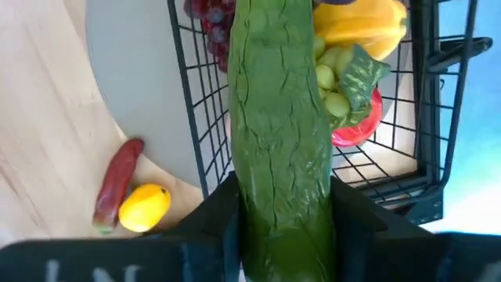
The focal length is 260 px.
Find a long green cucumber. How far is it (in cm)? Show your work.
Pixel: (282, 149)
Opposite edges: (231, 143), (330, 138)
Apparent span = sqrt((330 - 231)**2 + (143 - 138)**2) = 99 px
True span ~ 3.4 cm
Depth = focal length * true span / apparent span = 260 * 3.4 / 99 = 8.9 cm
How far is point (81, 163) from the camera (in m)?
0.32
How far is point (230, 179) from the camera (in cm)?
9.2
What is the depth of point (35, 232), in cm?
34.2
